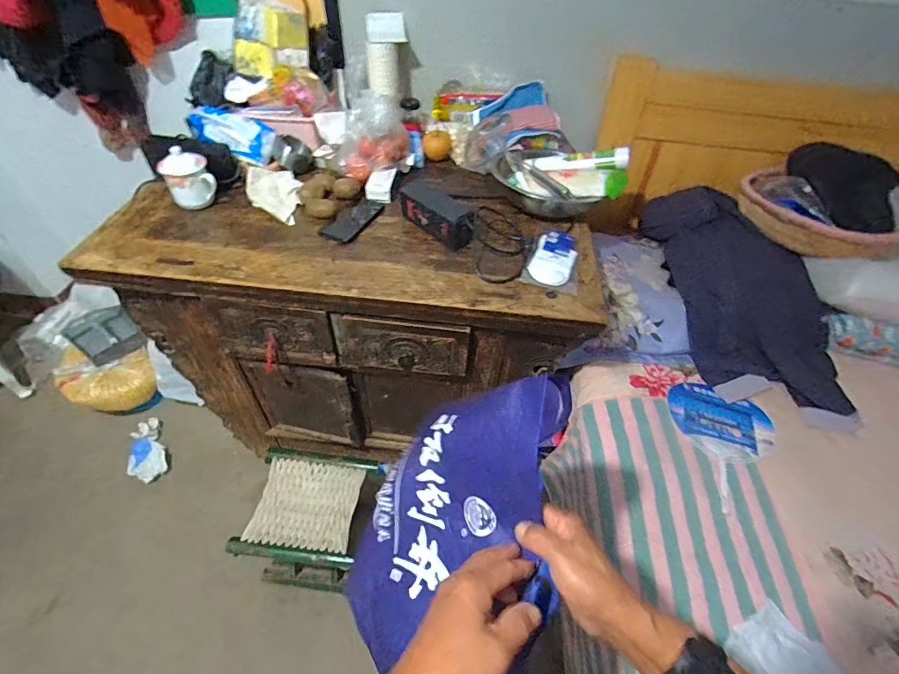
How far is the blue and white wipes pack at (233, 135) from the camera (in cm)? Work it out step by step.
Edge pixels: (186, 117), (273, 148)
Physical span ≈ 21.6 cm
Span in pixels = √((273 − 186)² + (148 − 117)²) = 92 px
Focal length ≈ 430 px
Distance = focal length × physical span ÷ span in pixels = 430 × 21.6 ÷ 92 = 101.0 cm
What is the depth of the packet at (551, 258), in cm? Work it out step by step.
Edge pixels: (564, 232), (543, 285)
Physical span ≈ 11.7 cm
Span in pixels = √((564 − 543)² + (285 − 232)²) = 57 px
Distance = focal length × physical span ÷ span in pixels = 430 × 11.7 ÷ 57 = 88.3 cm
